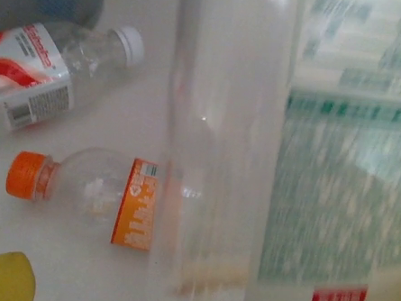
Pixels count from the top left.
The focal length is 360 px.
To be in line with the orange-capped bottle at (87,194), the fingertips should slide 7 centimetres left.
Taken left-right from the claw, the red-labelled bottle at (15,81) is located 13 centimetres left.
The red-labelled bottle at (15,81) is at a depth of 23 centimetres.
Ignoring sideways offset, the orange-capped bottle at (87,194) is ahead of the fingertips along the gripper's pointing direction by 11 centimetres.
